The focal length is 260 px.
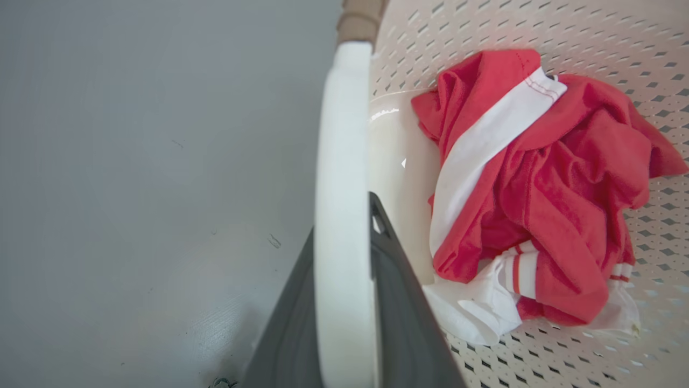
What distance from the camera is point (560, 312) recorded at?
158 millimetres

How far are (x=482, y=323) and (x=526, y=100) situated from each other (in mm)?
137

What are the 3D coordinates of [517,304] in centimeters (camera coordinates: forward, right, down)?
(16.2, 11.0, 7.5)

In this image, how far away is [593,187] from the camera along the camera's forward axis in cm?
14.4

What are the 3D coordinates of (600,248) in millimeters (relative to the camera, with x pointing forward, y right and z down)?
(145, 149, 36)

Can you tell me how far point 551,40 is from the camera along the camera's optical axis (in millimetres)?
160

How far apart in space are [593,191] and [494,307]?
89 mm

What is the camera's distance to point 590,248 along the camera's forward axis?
0.470 ft

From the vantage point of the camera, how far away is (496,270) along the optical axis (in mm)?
158

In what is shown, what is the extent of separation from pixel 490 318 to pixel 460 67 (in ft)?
0.529

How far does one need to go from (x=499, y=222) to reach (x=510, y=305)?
0.052 m

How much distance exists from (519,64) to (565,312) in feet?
0.498

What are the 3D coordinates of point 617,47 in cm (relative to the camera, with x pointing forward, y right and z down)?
(15.7, 17.7, -8.9)

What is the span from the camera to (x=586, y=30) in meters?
0.150

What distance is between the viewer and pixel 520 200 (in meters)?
0.150

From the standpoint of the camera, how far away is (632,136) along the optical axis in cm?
14.2

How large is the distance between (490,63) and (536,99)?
3.5 cm

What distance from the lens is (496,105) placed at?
0.501 feet
